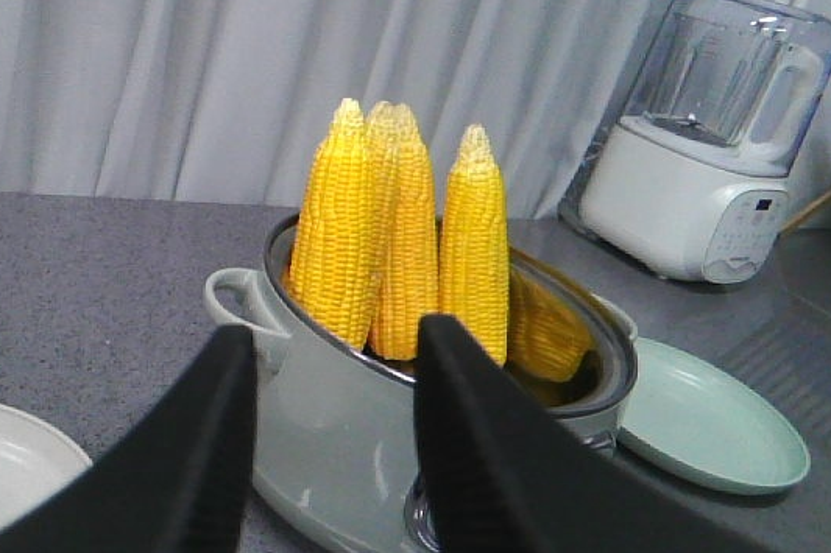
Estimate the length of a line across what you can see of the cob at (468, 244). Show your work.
Real size ≈ 4.7 cm
Opposite edges: (440, 244), (507, 244)
Size in the image = 507 - 440 = 67 px
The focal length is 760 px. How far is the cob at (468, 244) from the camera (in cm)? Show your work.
Distance = focal length · real size / size in the image = 760 · 4.7 / 67 = 53.3 cm
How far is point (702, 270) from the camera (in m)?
0.959
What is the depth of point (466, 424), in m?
0.086
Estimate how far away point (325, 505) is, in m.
0.409
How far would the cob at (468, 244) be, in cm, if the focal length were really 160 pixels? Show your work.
Distance = focal length · real size / size in the image = 160 · 4.7 / 67 = 11.2 cm
